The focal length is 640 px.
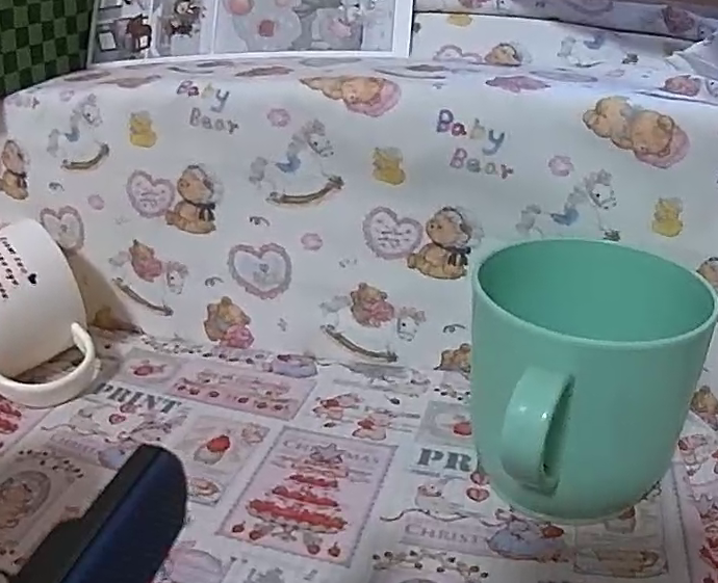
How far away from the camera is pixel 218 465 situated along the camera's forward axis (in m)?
0.266

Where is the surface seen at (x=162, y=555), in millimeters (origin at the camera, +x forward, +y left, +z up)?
(99, 35, -45)

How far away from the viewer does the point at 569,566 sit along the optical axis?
20.6 centimetres

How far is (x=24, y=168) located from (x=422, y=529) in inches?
11.78

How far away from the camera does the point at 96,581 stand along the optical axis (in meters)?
0.078

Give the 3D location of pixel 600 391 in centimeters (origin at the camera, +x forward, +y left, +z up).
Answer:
(18.7, -7.4, -3.2)

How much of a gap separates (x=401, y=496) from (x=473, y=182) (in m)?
0.140

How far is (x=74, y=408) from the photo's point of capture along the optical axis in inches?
11.90

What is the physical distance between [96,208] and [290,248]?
4.73 inches

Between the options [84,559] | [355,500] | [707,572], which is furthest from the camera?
[355,500]

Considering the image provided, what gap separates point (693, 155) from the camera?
0.250 metres

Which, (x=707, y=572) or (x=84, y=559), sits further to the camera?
(x=707, y=572)

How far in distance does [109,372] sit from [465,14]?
0.960ft

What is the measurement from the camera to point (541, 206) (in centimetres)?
27.6

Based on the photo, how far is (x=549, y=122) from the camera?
0.261m

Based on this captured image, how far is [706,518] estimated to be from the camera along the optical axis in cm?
21.6

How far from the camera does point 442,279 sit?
309 mm

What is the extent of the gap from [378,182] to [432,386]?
105 millimetres

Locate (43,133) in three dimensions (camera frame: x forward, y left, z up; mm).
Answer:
(328, 184, 87)

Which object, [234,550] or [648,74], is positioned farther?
[648,74]

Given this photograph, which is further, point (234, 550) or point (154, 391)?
point (154, 391)

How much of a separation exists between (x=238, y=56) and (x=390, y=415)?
23.5 centimetres

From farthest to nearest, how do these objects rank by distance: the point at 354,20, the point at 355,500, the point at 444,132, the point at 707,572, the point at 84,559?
1. the point at 354,20
2. the point at 444,132
3. the point at 355,500
4. the point at 707,572
5. the point at 84,559
